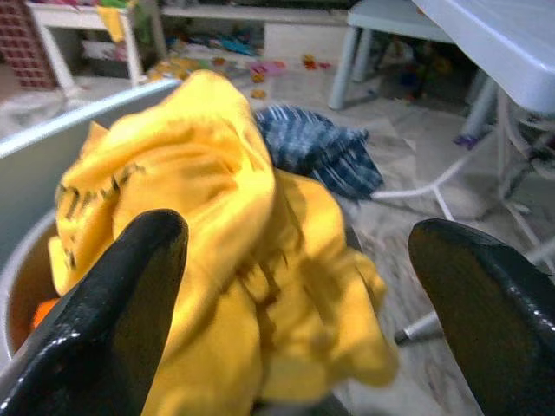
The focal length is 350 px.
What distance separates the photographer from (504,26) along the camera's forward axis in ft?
1.409

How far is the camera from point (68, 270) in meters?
0.235

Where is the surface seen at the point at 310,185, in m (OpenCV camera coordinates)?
(0.025, -0.019, 0.278)

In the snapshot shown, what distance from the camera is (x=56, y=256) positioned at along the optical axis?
25.6cm

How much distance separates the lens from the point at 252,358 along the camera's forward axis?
0.197 meters

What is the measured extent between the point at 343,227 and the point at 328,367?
0.309ft

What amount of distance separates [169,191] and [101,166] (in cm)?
7.9

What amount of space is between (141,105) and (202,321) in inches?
13.12

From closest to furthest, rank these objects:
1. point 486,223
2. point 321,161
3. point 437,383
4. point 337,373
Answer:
1. point 337,373
2. point 321,161
3. point 437,383
4. point 486,223

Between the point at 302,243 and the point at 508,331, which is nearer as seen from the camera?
the point at 508,331

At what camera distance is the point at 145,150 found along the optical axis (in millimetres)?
247

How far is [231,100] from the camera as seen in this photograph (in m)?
0.266

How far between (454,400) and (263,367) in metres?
0.783

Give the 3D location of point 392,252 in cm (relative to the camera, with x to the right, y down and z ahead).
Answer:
(34.8, 13.1, 107.6)

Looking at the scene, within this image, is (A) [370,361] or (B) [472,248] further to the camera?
(A) [370,361]

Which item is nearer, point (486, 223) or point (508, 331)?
point (508, 331)

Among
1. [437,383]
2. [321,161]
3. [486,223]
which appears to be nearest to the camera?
[321,161]

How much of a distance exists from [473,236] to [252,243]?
14.0 cm

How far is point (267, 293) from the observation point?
21.9 cm

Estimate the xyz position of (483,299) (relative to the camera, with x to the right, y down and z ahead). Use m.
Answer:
(0.042, 0.018, 0.071)

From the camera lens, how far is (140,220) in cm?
8.8

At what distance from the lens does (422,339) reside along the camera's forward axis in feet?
2.894
